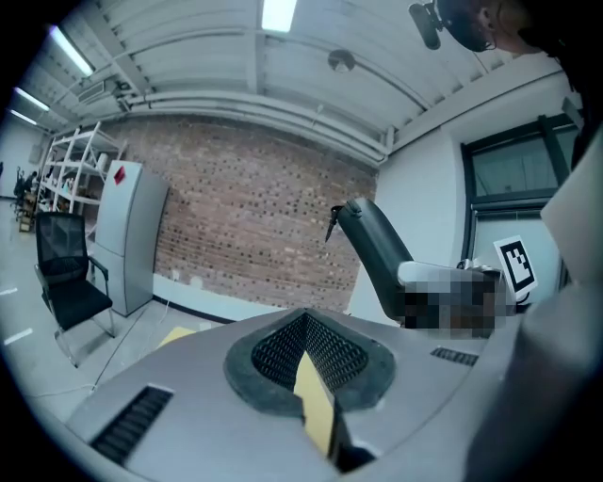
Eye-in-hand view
Prompt: So how far away from us is pixel [252, 289] in this picture (m)?
Response: 1.56

Prompt: Please compare pixel [433, 279] and pixel [231, 280] and say which is nearer to the camera.
Response: pixel [433, 279]

Prompt: Looking at this photo, what's the depth of pixel [313, 155] (m)?
Response: 1.65

